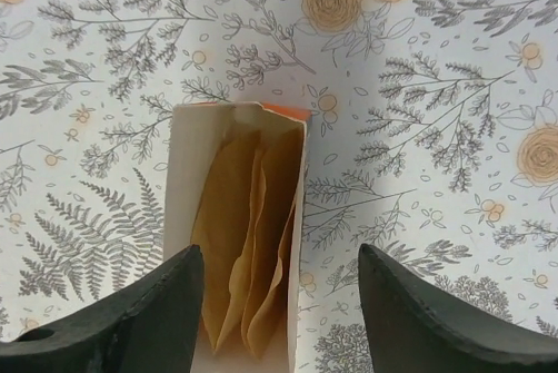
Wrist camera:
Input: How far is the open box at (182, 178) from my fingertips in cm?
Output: Around 7.8cm.
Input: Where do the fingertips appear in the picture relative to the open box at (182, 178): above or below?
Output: Below.
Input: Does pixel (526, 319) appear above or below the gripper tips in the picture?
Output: Below.
